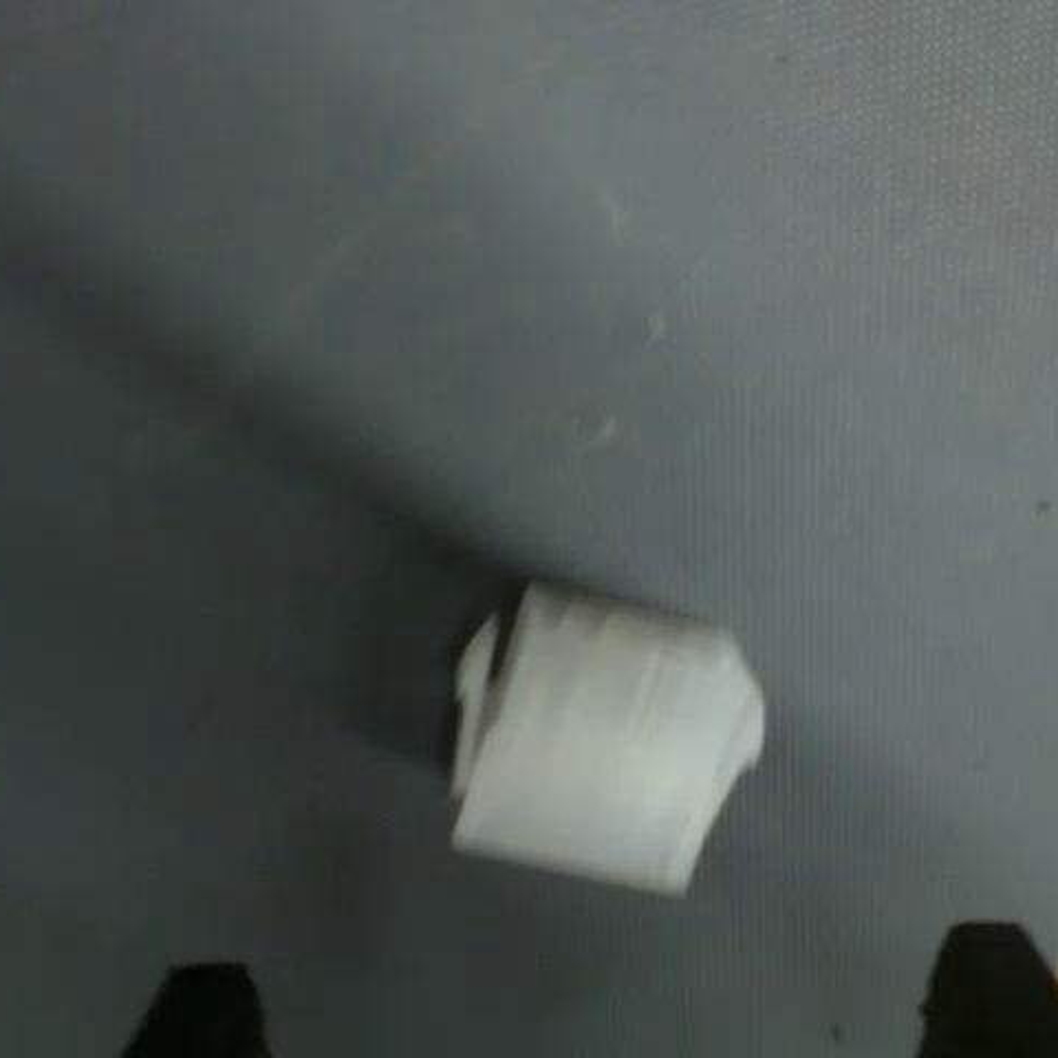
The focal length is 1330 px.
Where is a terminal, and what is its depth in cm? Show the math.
Location: (596, 732)
Endpoints: (455, 708), (746, 770)
Apparent size = √((746 - 455)² + (770 - 708)²) = 298 px
Actual size ≈ 3.1 cm
Depth = focal length · actual size / apparent size = 1330 · 3.1 / 298 = 13.8 cm
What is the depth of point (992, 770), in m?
0.152
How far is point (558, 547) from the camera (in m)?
0.139
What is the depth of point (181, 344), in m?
0.129
